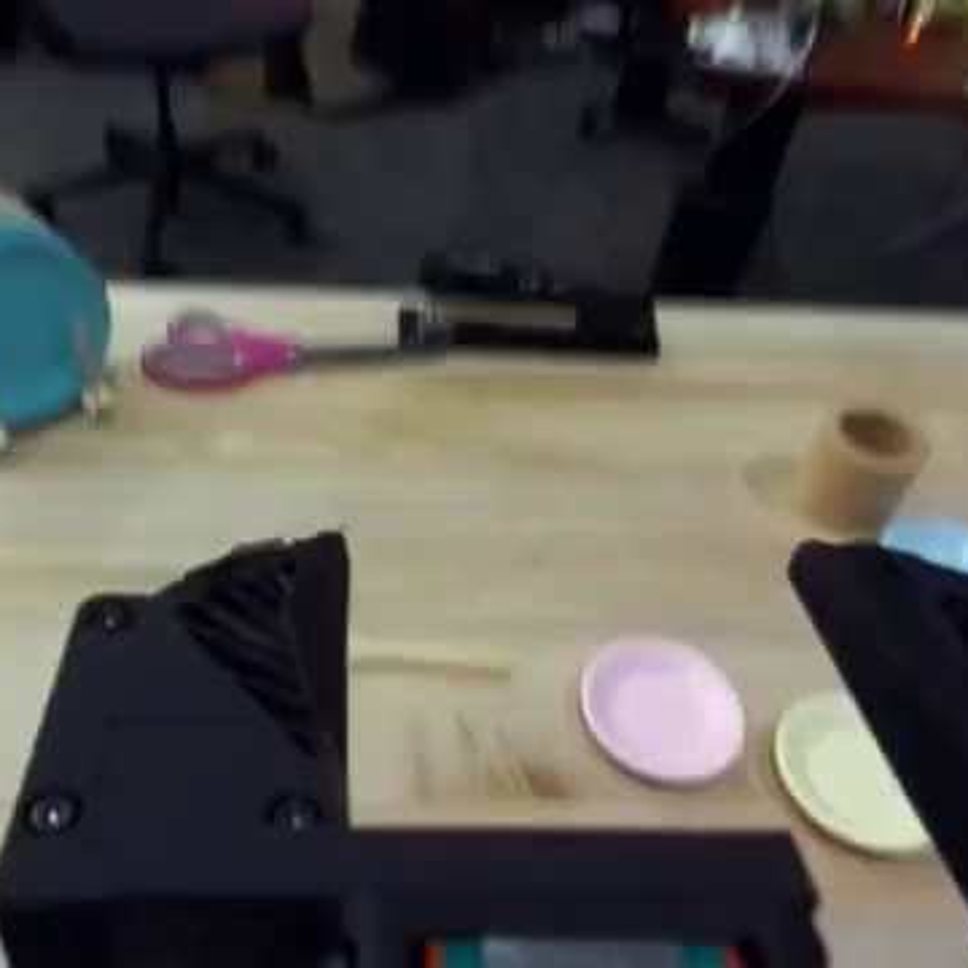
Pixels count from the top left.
Tell me the width of the pink plate near 662,708 in the real world. Reply in plain English. The width of the pink plate near 662,708 is 8.0 centimeters.
So how far away from us is the pink plate near 662,708 in this picture? Reply in plain English. The camera sees the pink plate near 662,708 at a depth of 48.4 centimeters.
